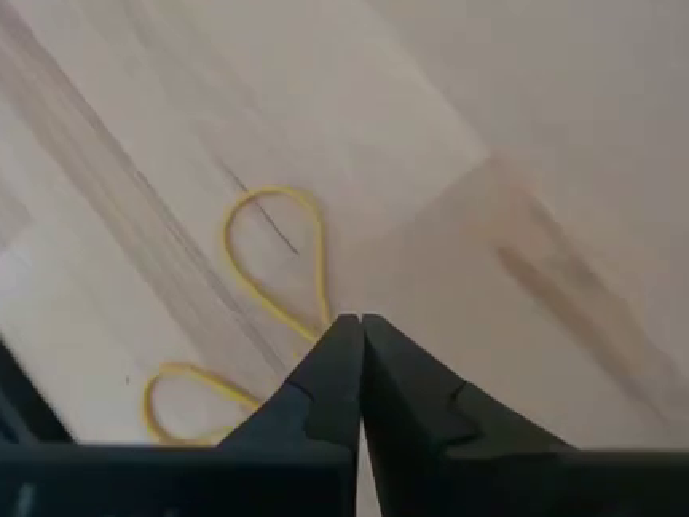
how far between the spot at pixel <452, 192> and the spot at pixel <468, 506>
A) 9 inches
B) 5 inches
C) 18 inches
B)
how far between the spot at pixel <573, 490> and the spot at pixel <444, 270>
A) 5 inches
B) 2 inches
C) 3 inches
A)
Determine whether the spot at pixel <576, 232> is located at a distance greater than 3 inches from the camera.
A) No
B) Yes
B)
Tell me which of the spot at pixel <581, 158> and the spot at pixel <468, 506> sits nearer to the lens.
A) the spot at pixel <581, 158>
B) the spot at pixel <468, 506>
B)
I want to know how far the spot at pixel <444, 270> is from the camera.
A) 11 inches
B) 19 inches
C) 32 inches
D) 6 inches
D)
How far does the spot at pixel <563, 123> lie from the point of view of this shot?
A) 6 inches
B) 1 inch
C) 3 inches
A)
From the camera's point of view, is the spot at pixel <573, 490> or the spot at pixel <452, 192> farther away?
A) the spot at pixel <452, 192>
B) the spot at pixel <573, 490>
A)
